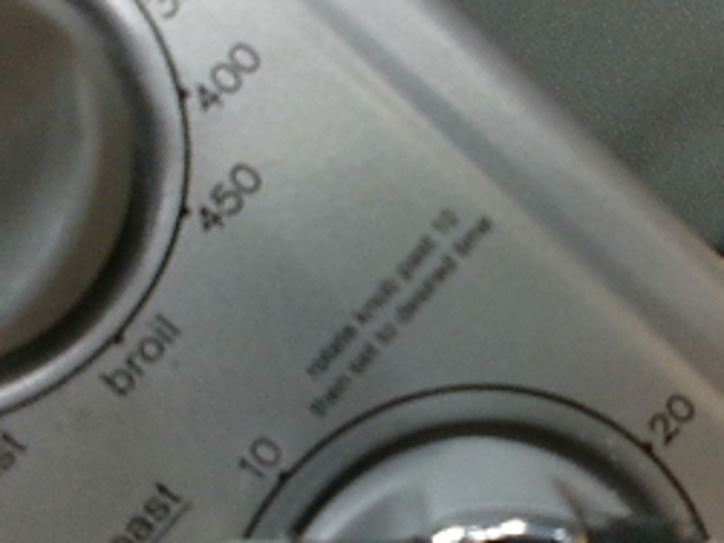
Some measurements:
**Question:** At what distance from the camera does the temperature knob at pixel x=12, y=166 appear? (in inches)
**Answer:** Around 2.6 inches.

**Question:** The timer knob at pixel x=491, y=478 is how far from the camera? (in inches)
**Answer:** Around 2.8 inches.

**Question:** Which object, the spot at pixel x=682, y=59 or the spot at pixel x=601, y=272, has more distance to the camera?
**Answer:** The spot at pixel x=682, y=59.

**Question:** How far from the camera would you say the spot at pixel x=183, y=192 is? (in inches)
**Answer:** Around 2.8 inches.

